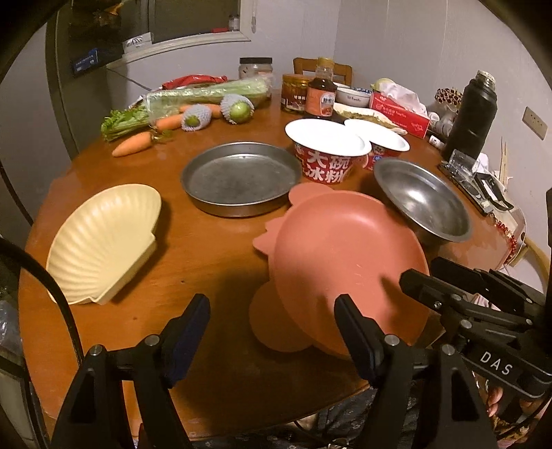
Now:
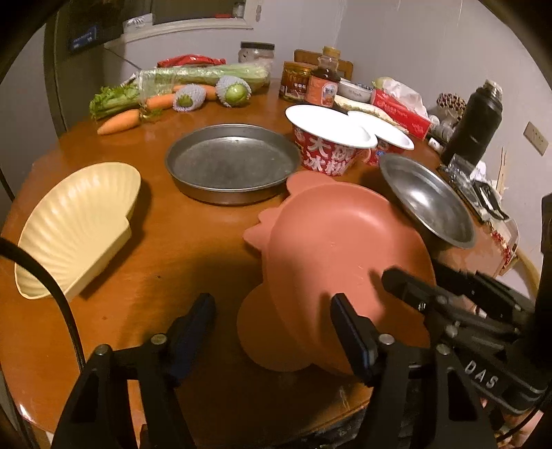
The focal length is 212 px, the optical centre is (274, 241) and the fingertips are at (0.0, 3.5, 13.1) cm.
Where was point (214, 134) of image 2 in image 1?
[222, 153]
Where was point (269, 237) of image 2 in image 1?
[275, 244]
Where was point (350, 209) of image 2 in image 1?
[348, 214]
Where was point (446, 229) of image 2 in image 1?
[444, 225]
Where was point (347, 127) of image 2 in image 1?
[342, 138]
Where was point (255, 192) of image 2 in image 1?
[263, 204]
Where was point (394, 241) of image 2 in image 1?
[390, 242]
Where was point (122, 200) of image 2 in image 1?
[145, 217]
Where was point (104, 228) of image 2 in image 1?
[130, 241]
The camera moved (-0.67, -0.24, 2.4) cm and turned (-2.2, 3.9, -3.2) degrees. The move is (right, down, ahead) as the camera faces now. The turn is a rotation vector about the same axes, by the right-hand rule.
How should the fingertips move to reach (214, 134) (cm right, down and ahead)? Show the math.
Same point in image 1: (222, 153)
Lens distortion: too large to triangulate
Depth by eye: about 23.1 cm
Right of the camera: about -7.4 cm
Down from the camera: about -13.1 cm
Offset = (right, down, depth) - fingertips = (-7.4, -13.1, 23.1) - (0.0, 3.5, 13.1) = (-7.4, -16.6, 10.0) cm
Between the fingers? no
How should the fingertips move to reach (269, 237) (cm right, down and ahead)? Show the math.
Same point in image 1: (275, 244)
Lens distortion: small
With the camera's turn undone = (275, 244) rotated by (2.2, -3.9, 3.2) degrees = (261, 236)
Parallax in x = 261 - 269 = -8 px, too small to triangulate
Depth by eye: about 12.8 cm
Right of the camera = (x - centre x) * depth / focal length = (269 - 274) * 12.8 / 212 = -0.3 cm
Down from the camera = (y - centre y) * depth / focal length = (237 - 241) * 12.8 / 212 = -0.2 cm
Offset = (right, down, depth) - fingertips = (-0.3, -0.2, 12.8) - (0.0, 3.5, 13.1) = (-0.3, -3.7, -0.3) cm
Between the fingers? no
